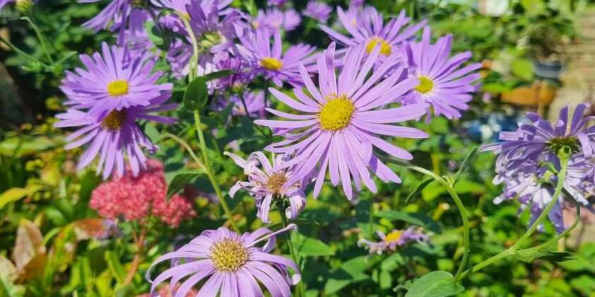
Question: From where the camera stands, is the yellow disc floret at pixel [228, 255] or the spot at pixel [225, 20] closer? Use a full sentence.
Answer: Between the yellow disc floret at pixel [228, 255] and the spot at pixel [225, 20], the one that comes first in depth is the yellow disc floret at pixel [228, 255].

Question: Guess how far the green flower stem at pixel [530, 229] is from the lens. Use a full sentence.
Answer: From the lens, the green flower stem at pixel [530, 229] is about 297 millimetres away.

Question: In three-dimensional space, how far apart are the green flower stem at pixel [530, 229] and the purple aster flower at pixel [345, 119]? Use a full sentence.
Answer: The purple aster flower at pixel [345, 119] lies at a distance from the green flower stem at pixel [530, 229] of about 78 millimetres.

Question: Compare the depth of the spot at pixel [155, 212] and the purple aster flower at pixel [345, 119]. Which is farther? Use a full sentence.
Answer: Of the spot at pixel [155, 212] and the purple aster flower at pixel [345, 119], the more distant from the viewpoint is the spot at pixel [155, 212].

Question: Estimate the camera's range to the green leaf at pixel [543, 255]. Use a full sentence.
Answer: The camera sees the green leaf at pixel [543, 255] at a depth of 292 millimetres.

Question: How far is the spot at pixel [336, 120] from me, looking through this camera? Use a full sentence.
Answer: The range from the camera to the spot at pixel [336, 120] is 297 millimetres.

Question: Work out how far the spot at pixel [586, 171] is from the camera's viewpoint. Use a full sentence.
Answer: As far as I can tell, the spot at pixel [586, 171] is 315 millimetres from the camera.

